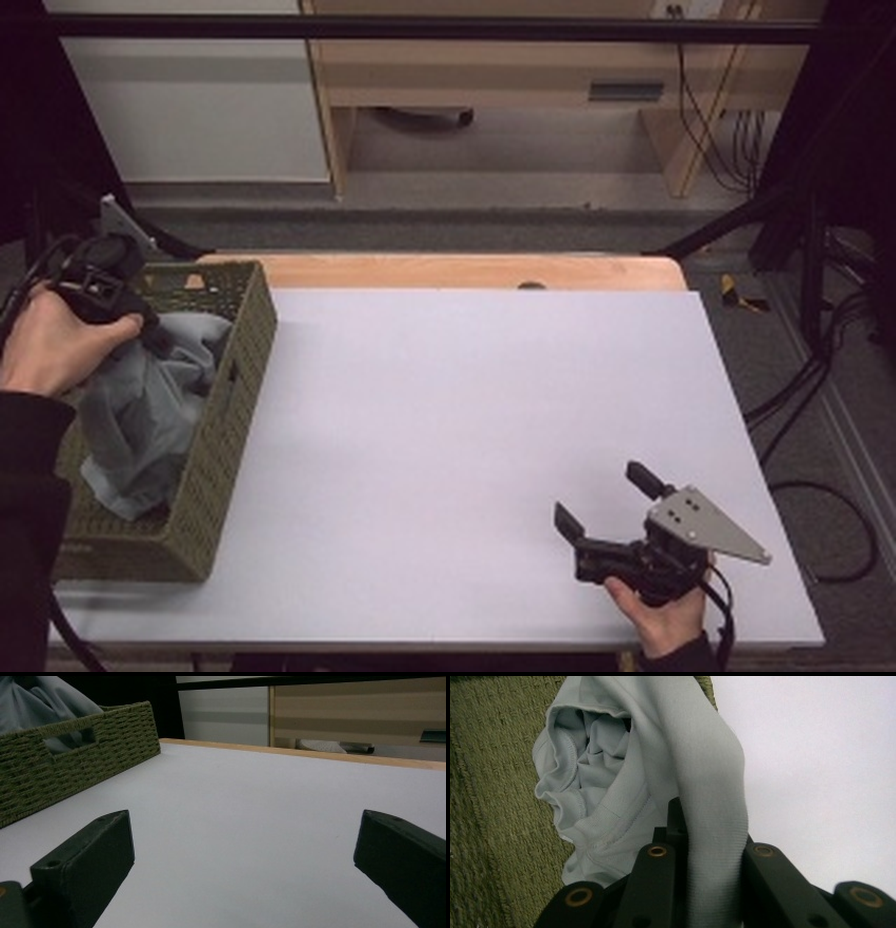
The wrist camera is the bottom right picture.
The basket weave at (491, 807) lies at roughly 10.1 inches from the camera.
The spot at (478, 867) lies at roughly 9.4 inches from the camera.
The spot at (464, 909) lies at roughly 8.4 inches from the camera.
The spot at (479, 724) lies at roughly 9.9 inches from the camera.
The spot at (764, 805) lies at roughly 11.4 inches from the camera.
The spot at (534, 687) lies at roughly 10.0 inches from the camera.
